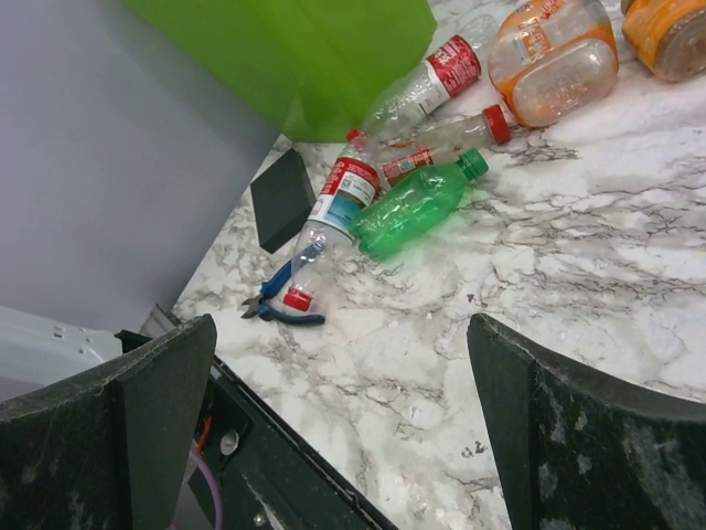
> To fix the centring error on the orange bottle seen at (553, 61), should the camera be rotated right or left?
right
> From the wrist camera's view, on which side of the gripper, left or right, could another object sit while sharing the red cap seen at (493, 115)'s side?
right
